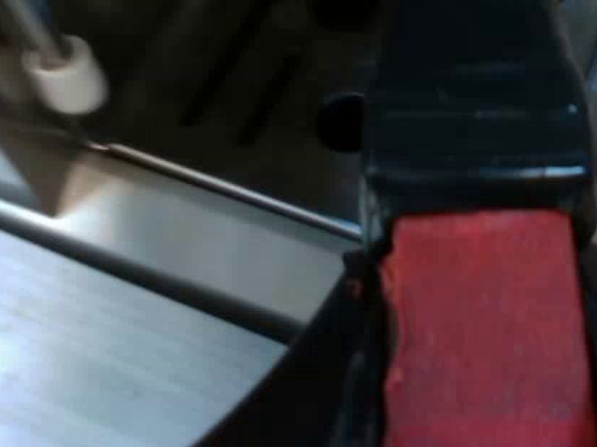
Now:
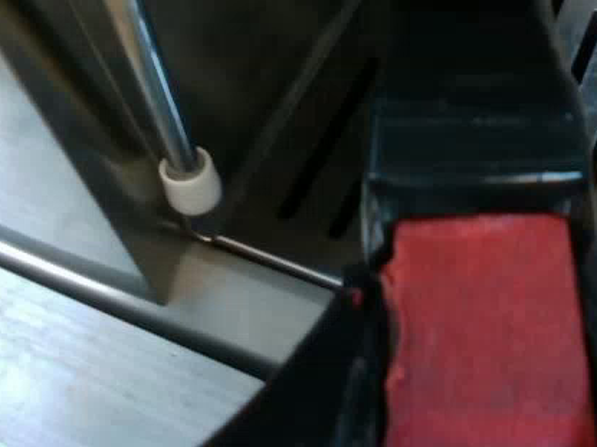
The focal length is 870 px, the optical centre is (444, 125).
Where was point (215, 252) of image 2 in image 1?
[113, 162]
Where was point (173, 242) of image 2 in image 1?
[61, 150]
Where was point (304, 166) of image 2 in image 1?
[211, 72]
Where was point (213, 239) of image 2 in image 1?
[108, 147]
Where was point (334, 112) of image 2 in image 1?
[247, 17]
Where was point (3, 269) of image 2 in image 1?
out of view
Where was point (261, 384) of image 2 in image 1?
on the gripper
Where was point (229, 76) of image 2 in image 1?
out of view
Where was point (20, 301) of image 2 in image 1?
out of view
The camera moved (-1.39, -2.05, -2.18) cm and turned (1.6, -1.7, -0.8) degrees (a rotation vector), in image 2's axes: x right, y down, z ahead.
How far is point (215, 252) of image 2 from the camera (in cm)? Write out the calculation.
Match in image 1: (113, 162)
Lens distortion: small
Corrected for the turn = (113, 162) rotated by (-1.6, 1.7, 0.8) degrees = (141, 181)
Parallax in x = 141 - 215 = -74 px
Pixels from centre = 141 - 444 = -303 px
Depth = (focal length · move right - pixels from centre · move ahead) / parallax = (870 · (-1.39) - (-303) · (-2.18)) / (-74) = (-1209.3 - 660.54) / (-74) = -1869.84 / (-74) = 25.3 cm
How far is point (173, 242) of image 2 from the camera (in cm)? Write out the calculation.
Match in image 1: (61, 150)
Lens distortion: small
Corrected for the turn = (61, 150) rotated by (-1.6, 1.7, 0.8) degrees = (91, 169)
Parallax in x = 91 - 173 = -82 px
Pixels from centre = 91 - 444 = -353 px
Depth = (focal length · move right - pixels from centre · move ahead) / parallax = (870 · (-1.39) - (-353) · (-2.18)) / (-82) = (-1209.3 - 769.54) / (-82) = -1978.84 / (-82) = 24.1 cm
